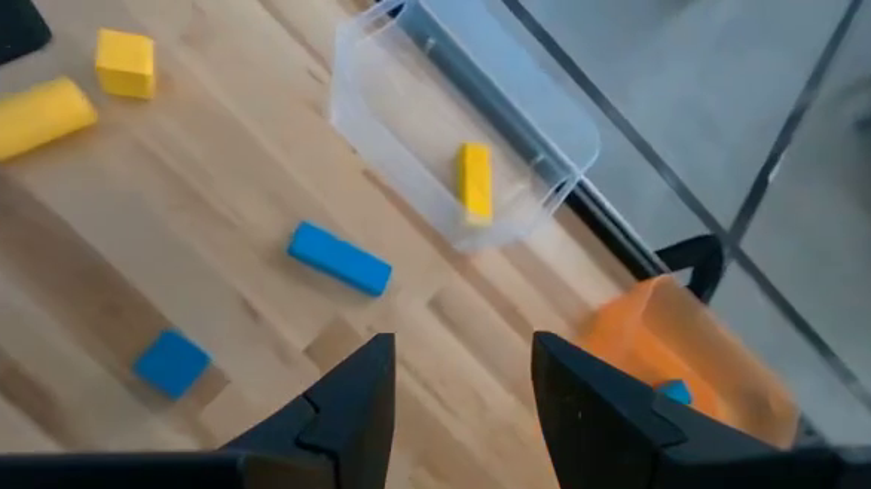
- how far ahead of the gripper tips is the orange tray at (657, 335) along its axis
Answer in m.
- 0.320 metres
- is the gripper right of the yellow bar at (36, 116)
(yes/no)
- yes
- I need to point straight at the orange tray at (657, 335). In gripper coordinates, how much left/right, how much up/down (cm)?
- right 21.5 centimetres and down 16.9 centimetres
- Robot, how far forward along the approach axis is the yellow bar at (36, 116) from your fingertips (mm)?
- 209 millimetres
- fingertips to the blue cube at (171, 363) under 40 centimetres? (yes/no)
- yes
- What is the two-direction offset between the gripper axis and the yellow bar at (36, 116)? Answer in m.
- left 0.248 metres and up 0.040 metres
